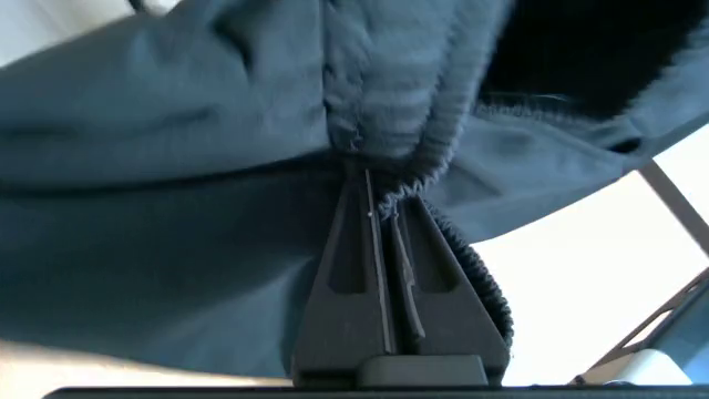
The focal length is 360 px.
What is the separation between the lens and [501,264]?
1249 mm

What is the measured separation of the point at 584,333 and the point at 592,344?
0.042m

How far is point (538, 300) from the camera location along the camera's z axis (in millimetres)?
1232

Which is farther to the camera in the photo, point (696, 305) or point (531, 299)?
point (531, 299)

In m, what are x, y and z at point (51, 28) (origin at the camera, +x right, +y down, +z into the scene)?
(-0.479, -0.277, 0.577)

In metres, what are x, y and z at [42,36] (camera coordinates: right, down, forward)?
(-0.493, -0.264, 0.577)

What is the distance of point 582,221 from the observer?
132.9cm

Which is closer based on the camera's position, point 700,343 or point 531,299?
point 700,343

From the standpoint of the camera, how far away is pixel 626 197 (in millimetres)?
1376

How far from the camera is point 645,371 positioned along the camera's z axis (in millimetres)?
376

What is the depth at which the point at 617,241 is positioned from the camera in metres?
1.322

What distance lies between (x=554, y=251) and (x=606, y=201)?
0.312 m

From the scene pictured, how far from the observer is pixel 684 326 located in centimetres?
38.0

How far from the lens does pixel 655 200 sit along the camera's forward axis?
4.547 feet

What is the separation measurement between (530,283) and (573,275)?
170 millimetres

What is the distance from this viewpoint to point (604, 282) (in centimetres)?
127.3

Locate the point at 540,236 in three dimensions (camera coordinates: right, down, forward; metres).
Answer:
(0.686, 0.131, 1.294)

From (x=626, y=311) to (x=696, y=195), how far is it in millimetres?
499

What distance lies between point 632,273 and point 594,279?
15.5cm

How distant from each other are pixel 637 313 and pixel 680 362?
1122 mm
